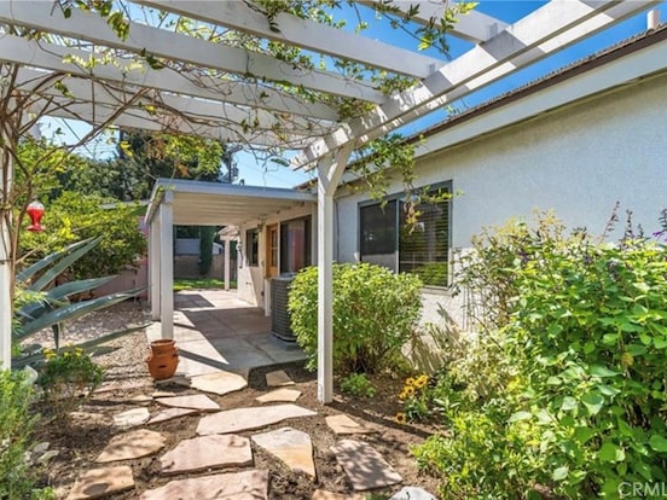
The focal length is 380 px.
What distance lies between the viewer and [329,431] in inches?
146

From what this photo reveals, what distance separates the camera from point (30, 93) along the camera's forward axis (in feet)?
9.39

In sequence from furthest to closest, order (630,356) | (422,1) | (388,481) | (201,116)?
(201,116) > (388,481) > (422,1) > (630,356)

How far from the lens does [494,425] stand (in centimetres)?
257

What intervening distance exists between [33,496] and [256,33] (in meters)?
3.13

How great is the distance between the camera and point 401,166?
13.7ft

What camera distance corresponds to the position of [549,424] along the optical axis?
1911mm

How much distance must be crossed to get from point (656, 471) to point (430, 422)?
2481 millimetres

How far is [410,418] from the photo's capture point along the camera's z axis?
4007mm

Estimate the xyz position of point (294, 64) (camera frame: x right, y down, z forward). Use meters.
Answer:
(-0.30, -1.43, 2.93)

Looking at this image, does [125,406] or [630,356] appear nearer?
[630,356]

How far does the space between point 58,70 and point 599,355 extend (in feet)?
12.7

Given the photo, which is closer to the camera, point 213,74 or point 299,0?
point 299,0

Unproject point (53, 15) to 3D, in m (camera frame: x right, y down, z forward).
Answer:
(-1.63, -1.36, 2.18)

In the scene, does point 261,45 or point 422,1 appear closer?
point 422,1

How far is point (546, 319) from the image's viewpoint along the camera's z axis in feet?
6.60

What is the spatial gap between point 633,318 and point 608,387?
1.05ft

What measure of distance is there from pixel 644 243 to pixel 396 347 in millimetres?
3291

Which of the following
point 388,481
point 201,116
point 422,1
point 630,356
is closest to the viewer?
point 630,356

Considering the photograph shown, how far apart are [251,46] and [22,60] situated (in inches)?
62.2

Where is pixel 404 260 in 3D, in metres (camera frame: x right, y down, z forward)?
(1.09, 0.16, 5.93)

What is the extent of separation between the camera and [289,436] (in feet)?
11.6

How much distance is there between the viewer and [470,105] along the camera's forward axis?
391cm
